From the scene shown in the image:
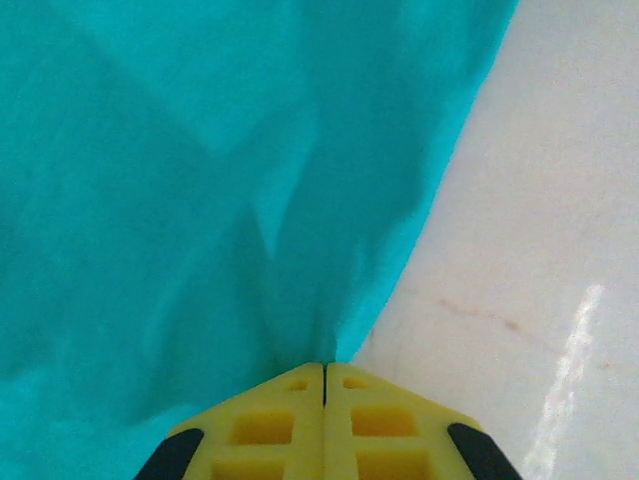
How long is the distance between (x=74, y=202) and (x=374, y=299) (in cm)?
8.8

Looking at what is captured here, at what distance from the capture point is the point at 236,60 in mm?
111

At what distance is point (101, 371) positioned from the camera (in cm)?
10.3

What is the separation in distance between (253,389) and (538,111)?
99 mm

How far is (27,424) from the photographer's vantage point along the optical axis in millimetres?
103

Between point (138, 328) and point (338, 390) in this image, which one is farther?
point (138, 328)

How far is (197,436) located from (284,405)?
16mm

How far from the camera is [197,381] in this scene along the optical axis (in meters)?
0.101

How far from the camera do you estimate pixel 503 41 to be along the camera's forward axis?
107 millimetres

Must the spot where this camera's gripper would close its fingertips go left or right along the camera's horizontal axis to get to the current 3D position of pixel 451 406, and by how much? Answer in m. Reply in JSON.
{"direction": "right", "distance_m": 0.029}

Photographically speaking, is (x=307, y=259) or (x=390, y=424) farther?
(x=307, y=259)

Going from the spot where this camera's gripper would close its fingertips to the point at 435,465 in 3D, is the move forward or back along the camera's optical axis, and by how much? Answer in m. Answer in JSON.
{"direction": "back", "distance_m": 0.038}

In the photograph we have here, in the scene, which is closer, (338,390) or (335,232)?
(338,390)

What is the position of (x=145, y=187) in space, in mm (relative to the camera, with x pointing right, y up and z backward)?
(-49, 15, -110)

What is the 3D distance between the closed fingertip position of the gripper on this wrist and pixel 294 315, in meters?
0.019

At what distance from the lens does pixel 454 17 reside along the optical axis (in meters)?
0.104

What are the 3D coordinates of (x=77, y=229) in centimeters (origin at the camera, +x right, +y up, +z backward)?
(-6.8, 0.3, -11.0)

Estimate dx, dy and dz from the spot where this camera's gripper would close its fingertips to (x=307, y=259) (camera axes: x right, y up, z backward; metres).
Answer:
(-0.005, 0.030, -0.007)

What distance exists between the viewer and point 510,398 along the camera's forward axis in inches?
3.57

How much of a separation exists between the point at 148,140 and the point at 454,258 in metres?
0.090

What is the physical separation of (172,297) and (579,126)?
117mm

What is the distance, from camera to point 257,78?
0.360 feet

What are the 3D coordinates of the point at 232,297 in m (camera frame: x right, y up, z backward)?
(-0.023, -0.015, -0.103)

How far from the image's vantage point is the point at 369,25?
106mm
